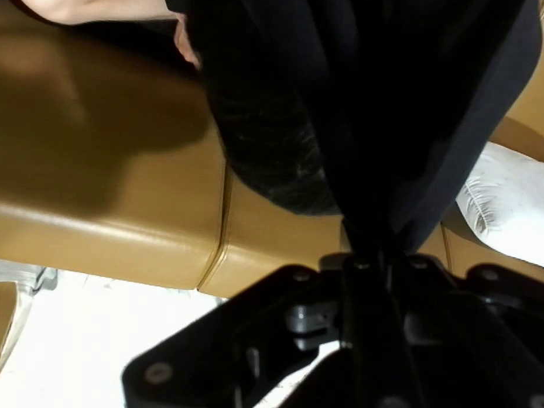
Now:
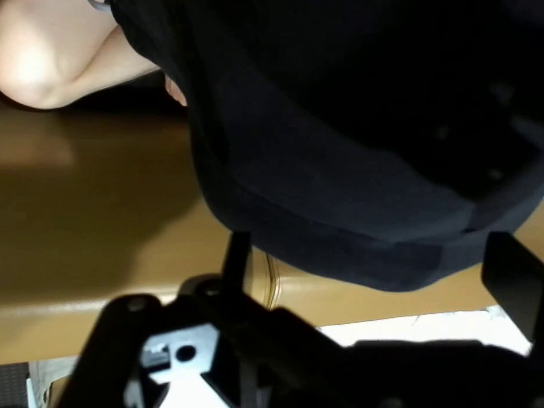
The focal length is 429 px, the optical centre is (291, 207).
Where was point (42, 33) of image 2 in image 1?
out of view
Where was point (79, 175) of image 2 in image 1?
[67, 93]
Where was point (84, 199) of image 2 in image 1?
[64, 116]
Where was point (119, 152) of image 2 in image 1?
[111, 84]
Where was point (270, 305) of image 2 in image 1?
[212, 268]
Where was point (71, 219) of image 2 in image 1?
[46, 131]
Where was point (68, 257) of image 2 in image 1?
[34, 165]
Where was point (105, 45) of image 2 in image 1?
out of view
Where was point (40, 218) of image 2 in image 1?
[17, 121]
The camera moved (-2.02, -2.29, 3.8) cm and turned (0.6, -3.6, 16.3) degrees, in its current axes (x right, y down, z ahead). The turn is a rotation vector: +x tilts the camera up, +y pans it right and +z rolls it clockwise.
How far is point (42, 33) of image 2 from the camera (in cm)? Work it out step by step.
Same point in image 1: out of view, so can't triangulate
Depth by eye ≈ 60.9 cm
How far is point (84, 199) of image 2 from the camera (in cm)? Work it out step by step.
Same point in image 1: (64, 116)
Lens distortion: small
Corrected for the turn = (64, 116) rotated by (-0.6, 3.6, -16.3) degrees = (82, 185)
Shift in y = 185 − 199 = -14 px
Pixels from centre = 185 − 207 = -22 px
Depth = (focal length × move down − pixels from centre × move ahead) / shift = (429 × (-2.29) − (-22) × 3.8) / (-14) = (-982.41 − (-83.6)) / (-14) = -898.81 / (-14) = 64.2 cm
